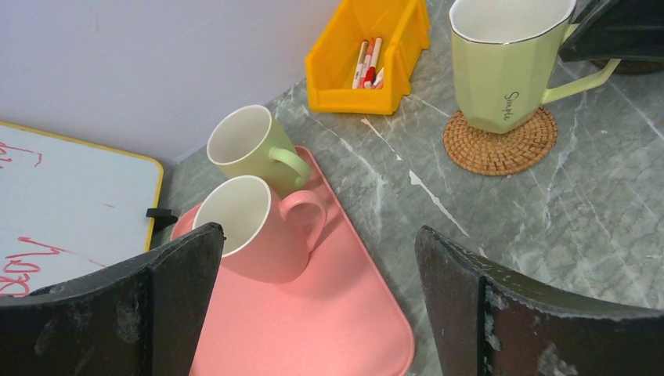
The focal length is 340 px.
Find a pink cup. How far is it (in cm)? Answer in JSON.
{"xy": [268, 246], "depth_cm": 28.9}
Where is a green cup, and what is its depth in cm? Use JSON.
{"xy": [272, 164], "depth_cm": 35.4}
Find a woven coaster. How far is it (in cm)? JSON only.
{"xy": [492, 154], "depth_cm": 34.0}
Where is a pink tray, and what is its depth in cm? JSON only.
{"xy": [319, 325], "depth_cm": 32.0}
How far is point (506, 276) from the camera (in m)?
0.09
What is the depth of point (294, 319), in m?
0.33
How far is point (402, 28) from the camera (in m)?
0.39
